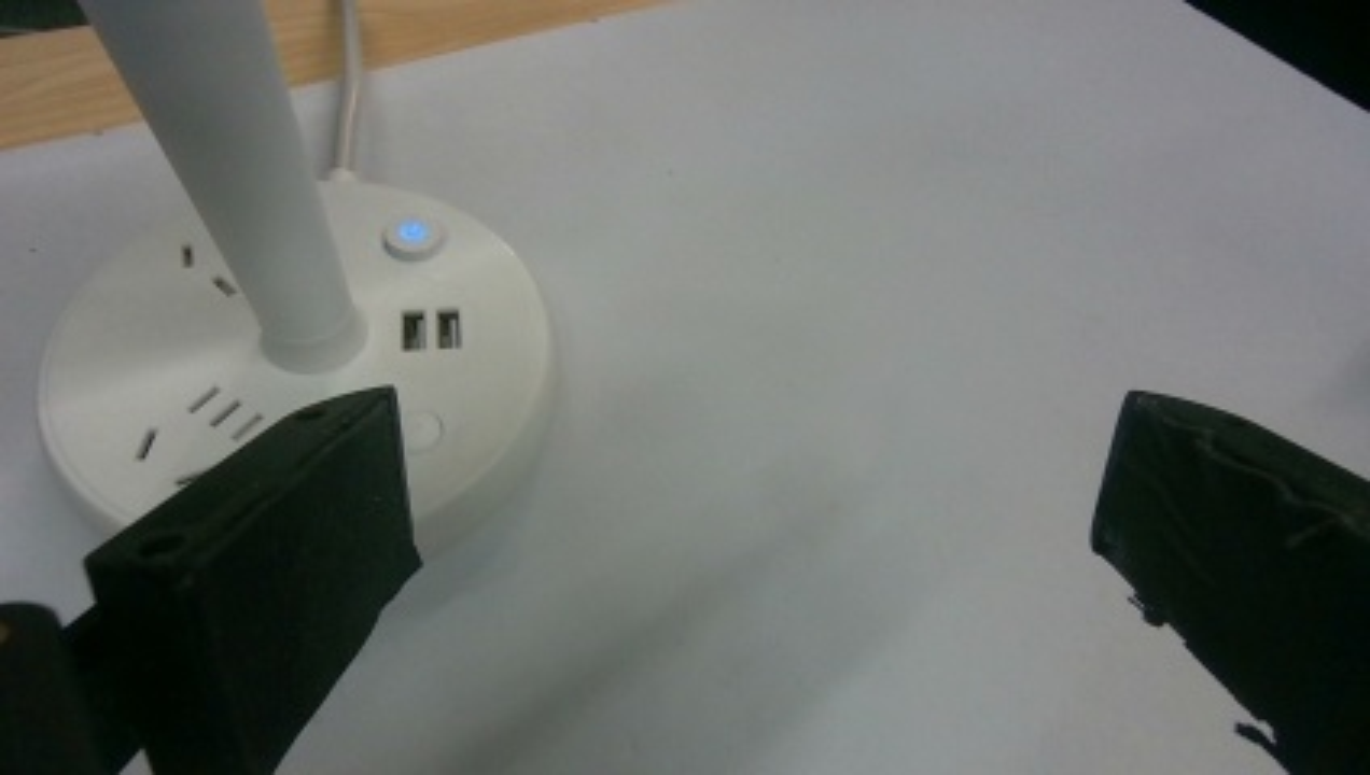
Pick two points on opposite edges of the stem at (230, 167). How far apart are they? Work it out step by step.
Real size ≈ 2.2 cm
Edges: (189, 190), (299, 130)
Size in the image = √((299 - 189)² + (190 - 130)²) = 125 px
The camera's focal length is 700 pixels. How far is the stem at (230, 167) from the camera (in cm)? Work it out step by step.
Distance = focal length · real size / size in the image = 700 · 2.2 / 125 = 12.3 cm
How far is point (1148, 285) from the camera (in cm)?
29.5
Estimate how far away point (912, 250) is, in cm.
27.9
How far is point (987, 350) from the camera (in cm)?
25.7
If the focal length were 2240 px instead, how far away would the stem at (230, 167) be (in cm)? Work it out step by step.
Distance = focal length · real size / size in the image = 2240 · 2.2 / 125 = 39.4 cm
